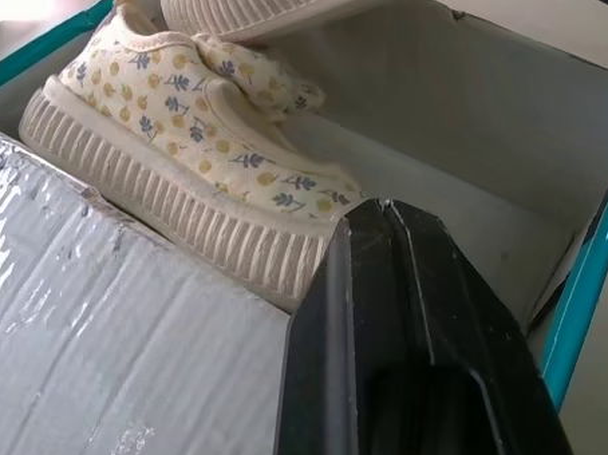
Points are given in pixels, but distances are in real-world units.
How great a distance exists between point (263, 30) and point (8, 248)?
0.09 metres

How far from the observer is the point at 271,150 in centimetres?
14.7

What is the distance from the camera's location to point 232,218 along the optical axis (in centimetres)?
13.5

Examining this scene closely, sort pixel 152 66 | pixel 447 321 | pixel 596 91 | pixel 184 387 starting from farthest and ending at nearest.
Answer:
pixel 596 91
pixel 152 66
pixel 184 387
pixel 447 321

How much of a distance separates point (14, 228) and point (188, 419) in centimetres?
7.5

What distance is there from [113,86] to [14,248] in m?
0.05

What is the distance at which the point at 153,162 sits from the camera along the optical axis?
5.85 inches

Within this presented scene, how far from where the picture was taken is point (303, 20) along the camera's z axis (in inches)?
5.74

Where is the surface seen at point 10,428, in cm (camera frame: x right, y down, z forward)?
(-7.2, 4.9, 13.6)

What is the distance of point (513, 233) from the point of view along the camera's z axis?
0.780 feet

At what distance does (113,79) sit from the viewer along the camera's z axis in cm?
15.8

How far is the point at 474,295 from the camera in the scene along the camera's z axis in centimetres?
6.5

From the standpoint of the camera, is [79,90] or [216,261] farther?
[79,90]

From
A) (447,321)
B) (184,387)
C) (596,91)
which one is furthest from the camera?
(596,91)

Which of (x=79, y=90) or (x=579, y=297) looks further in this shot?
(x=79, y=90)

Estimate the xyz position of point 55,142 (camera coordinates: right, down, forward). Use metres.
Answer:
(-0.074, -0.026, 0.160)

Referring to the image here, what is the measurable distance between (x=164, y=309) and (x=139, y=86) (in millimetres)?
67

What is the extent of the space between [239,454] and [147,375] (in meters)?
0.03

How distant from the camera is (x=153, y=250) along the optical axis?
0.442ft

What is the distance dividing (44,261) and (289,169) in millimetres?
69

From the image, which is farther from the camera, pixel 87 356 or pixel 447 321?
pixel 87 356

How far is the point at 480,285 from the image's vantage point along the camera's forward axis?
69 mm

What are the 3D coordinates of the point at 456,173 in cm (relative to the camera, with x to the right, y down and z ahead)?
(7.4, -2.6, 25.2)
